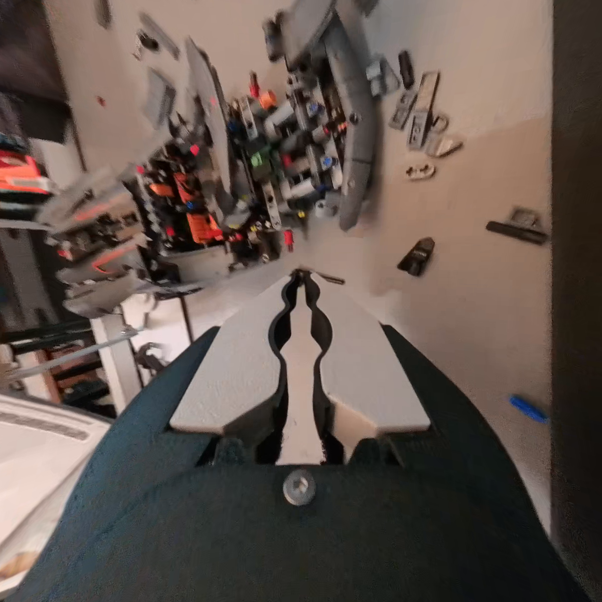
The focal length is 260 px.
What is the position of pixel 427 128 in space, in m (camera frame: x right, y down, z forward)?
(0.065, -0.090, 0.137)

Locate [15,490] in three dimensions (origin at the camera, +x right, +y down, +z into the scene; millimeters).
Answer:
(-229, 152, 213)

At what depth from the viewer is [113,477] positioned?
54 mm

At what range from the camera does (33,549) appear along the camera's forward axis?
0.25 m

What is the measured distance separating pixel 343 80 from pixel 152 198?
0.15 meters

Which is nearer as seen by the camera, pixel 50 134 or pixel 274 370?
pixel 274 370

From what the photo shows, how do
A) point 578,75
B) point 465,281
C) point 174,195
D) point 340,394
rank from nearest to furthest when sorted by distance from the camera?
point 340,394 < point 578,75 < point 465,281 < point 174,195

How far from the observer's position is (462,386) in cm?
15.7

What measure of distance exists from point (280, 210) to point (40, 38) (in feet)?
1.56

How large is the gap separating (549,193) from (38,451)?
0.36 meters

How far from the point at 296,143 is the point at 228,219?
0.07 meters

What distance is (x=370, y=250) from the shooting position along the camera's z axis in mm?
172

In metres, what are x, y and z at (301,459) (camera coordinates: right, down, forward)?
(0.000, 0.153, 0.255)

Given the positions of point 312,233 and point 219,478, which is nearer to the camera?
point 219,478

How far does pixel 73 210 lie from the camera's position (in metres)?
0.23

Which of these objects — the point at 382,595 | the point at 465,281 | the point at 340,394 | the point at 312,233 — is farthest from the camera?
the point at 312,233

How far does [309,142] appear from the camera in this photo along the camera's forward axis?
158 mm

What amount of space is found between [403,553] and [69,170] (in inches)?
23.75

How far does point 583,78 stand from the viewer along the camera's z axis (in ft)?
0.32

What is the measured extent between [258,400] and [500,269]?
0.14 metres

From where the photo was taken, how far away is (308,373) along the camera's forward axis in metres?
0.23

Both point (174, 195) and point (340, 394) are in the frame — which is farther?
point (174, 195)

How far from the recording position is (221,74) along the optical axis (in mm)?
211
